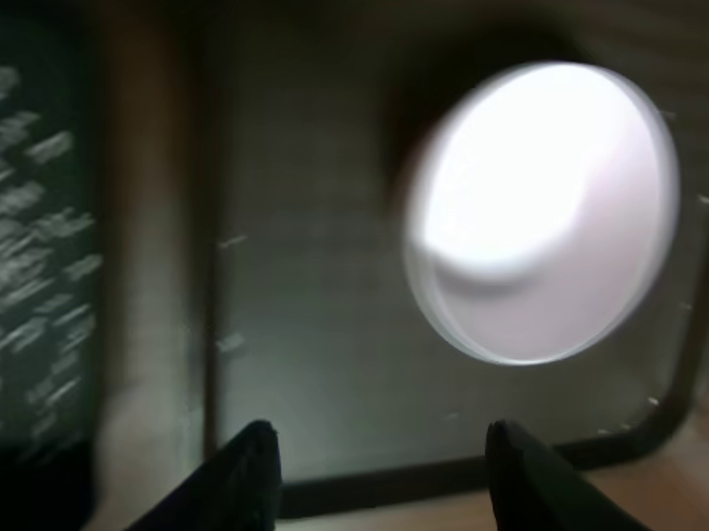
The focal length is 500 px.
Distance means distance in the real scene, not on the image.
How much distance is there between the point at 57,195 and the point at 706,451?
422 millimetres

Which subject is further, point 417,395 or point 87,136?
point 417,395

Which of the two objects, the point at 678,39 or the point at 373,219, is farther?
the point at 678,39

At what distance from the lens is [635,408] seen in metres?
0.307

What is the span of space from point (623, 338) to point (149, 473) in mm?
263

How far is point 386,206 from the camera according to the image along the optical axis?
22.4 centimetres

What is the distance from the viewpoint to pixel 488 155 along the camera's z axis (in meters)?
0.226

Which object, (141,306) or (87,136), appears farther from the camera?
(141,306)

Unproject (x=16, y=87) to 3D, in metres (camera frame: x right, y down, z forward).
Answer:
(-0.114, -0.060, 0.174)

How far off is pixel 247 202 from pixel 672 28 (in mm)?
228

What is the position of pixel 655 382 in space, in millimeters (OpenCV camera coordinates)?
(191, 74, 307)

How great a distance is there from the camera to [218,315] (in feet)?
0.702

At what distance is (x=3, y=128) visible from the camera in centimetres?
17.6

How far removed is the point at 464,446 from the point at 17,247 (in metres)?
0.228

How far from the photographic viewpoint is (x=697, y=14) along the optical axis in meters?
0.246

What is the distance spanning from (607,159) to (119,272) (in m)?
0.224

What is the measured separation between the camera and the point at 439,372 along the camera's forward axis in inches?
10.07

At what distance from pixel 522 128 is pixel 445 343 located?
110 mm

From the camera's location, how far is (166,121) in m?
0.191

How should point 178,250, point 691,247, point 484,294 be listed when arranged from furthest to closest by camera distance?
point 691,247, point 484,294, point 178,250

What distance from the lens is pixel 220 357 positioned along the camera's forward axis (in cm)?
21.9

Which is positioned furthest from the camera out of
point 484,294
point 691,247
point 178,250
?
point 691,247

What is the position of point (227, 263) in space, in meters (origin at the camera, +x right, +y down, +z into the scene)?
(-0.052, -0.001, 0.210)
